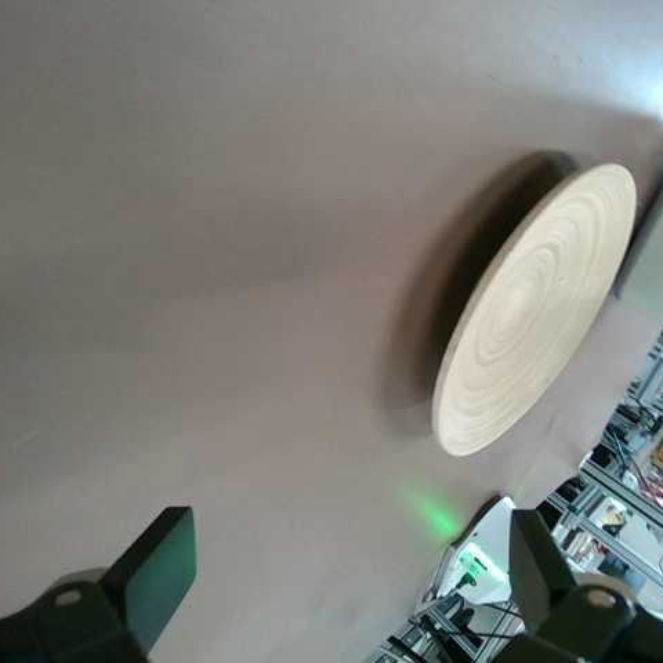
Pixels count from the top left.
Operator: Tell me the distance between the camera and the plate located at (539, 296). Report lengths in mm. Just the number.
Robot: 530
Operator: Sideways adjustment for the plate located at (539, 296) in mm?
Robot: 162 to the right
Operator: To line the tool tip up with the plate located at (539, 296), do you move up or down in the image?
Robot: up
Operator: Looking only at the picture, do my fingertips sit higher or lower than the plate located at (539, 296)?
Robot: lower
